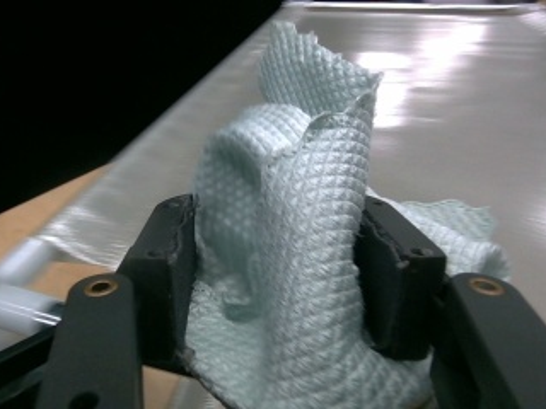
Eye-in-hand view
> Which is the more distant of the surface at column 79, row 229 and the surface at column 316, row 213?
The surface at column 79, row 229.
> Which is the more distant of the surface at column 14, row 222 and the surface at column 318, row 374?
The surface at column 14, row 222.
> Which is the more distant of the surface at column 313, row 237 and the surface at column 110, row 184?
The surface at column 110, row 184.
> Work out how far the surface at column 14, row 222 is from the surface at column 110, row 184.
About 4.7 inches.
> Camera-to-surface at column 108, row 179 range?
About 18.9 inches.
